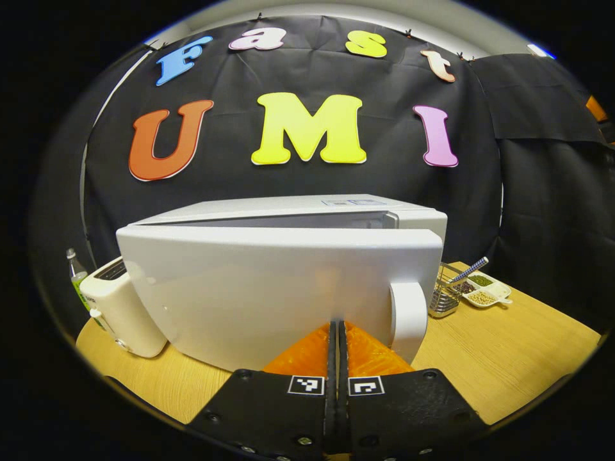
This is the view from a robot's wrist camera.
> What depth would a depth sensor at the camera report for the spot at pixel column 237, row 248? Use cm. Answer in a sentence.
The depth at the spot at pixel column 237, row 248 is 12.8 centimeters.
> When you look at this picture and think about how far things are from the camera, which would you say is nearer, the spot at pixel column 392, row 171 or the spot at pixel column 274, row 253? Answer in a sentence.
Between the spot at pixel column 392, row 171 and the spot at pixel column 274, row 253, the one that comes first in depth is the spot at pixel column 274, row 253.
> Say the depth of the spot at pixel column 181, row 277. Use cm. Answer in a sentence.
The estimated depth of the spot at pixel column 181, row 277 from the camera is 14.0 centimeters.
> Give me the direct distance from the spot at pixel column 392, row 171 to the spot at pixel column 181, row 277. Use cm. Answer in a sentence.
Going straight from the spot at pixel column 392, row 171 to the spot at pixel column 181, row 277 covers 62.5 centimeters.
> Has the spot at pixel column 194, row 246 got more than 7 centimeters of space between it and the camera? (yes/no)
Yes.
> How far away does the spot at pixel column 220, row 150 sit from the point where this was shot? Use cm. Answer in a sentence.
Along the camera's viewing axis, the spot at pixel column 220, row 150 is 50.4 centimeters out.
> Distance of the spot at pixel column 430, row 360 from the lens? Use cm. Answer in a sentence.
The camera's distance to the spot at pixel column 430, row 360 comes out to 20.9 centimeters.
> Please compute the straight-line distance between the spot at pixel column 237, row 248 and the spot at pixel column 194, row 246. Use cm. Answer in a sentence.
The distance separating the spot at pixel column 237, row 248 and the spot at pixel column 194, row 246 is roughly 3.6 centimeters.
